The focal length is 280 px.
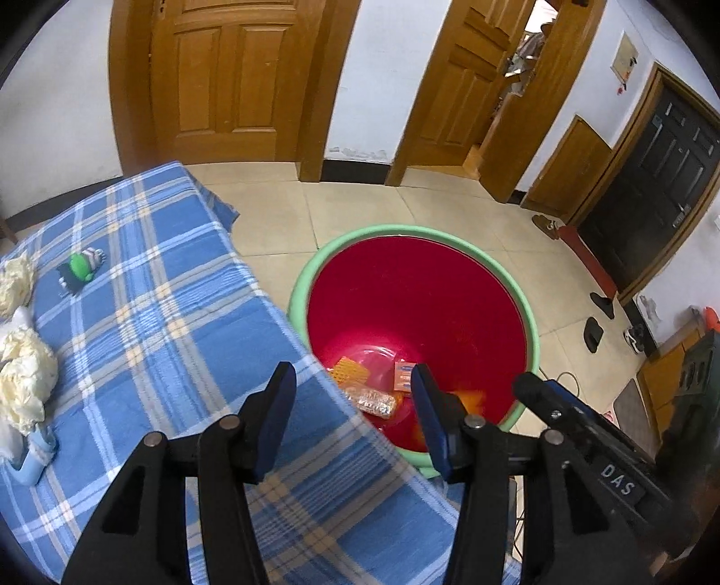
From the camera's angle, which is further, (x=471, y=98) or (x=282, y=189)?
(x=471, y=98)

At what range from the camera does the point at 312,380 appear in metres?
0.16

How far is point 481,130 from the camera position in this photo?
5.571 ft

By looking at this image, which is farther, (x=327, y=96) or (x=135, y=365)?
(x=327, y=96)

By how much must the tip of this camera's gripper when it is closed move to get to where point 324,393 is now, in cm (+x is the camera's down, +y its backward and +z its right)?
(2.1, -2.5, -1.9)

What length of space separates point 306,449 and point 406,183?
60.80 inches

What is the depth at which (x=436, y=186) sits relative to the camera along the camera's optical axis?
5.008ft

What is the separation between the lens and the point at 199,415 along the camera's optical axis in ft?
0.42

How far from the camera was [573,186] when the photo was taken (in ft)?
5.29

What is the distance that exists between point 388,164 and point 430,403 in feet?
4.55

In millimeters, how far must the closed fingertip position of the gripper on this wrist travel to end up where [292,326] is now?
83

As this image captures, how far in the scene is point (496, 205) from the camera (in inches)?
63.99

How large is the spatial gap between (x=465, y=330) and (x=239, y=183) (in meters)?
1.21

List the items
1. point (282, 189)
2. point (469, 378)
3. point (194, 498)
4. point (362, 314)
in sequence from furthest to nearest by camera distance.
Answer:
point (282, 189) > point (362, 314) > point (469, 378) > point (194, 498)

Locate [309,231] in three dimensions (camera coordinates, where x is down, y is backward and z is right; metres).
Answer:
(-0.260, -1.052, -0.185)

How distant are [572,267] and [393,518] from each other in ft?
6.63

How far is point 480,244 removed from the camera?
1283mm

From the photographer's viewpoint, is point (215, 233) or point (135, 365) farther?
point (215, 233)

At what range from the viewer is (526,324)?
0.822 feet

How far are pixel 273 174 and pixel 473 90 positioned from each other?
1.36 meters

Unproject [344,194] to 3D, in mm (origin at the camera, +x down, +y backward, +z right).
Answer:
(-491, -1246, -58)

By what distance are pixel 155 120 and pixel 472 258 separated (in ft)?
4.92

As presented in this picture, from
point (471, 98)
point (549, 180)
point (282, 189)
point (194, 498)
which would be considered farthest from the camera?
point (549, 180)

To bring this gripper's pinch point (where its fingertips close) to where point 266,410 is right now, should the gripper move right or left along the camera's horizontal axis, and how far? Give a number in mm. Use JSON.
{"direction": "left", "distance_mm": 30}

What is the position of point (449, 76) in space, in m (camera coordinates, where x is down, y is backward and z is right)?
(-1.267, -1.133, 0.531)

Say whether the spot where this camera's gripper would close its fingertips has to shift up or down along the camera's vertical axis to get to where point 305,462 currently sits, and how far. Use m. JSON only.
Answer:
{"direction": "down", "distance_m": 0.054}

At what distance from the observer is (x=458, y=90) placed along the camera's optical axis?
4.093 ft
